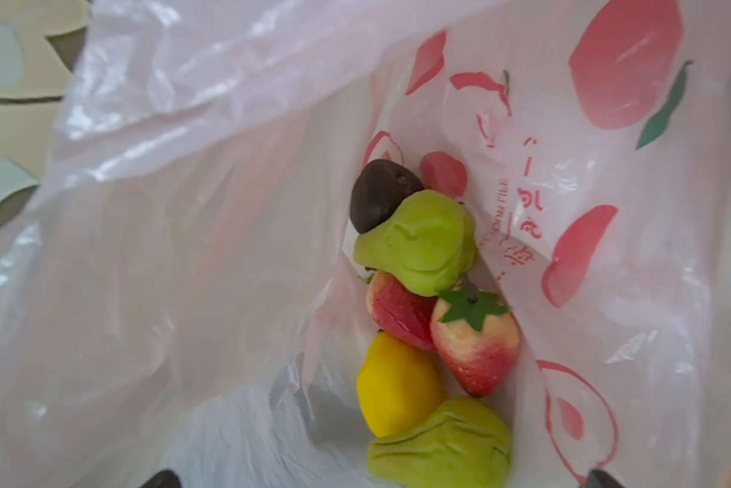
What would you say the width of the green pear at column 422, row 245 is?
6.3 centimetres.
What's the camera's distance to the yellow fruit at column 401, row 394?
28.9 centimetres.
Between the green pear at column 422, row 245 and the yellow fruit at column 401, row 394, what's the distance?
10.6 centimetres.
